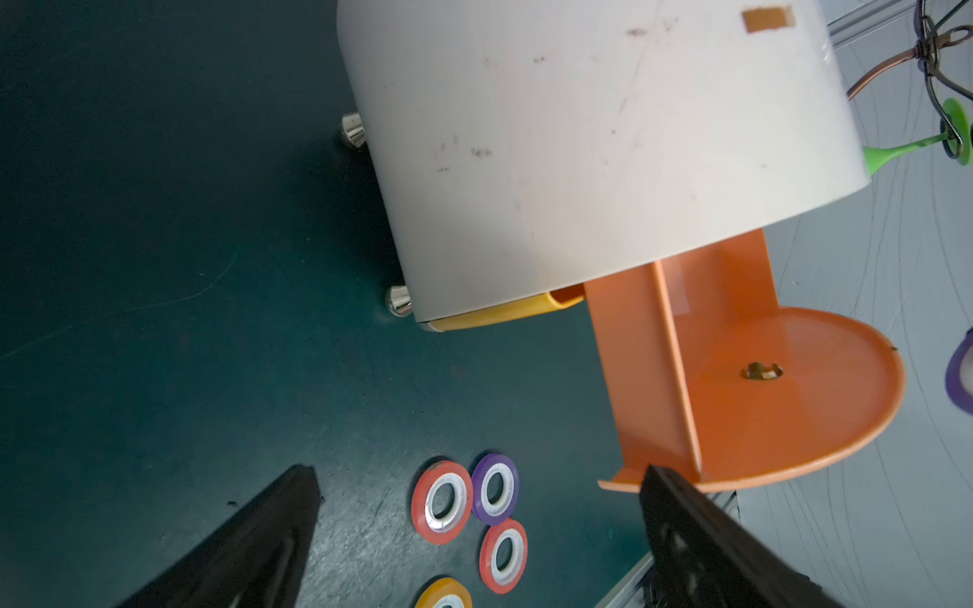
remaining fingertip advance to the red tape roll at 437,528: 0.094 metres
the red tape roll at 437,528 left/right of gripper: left
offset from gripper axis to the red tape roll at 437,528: left by 0.034 metres; down by 0.178 metres
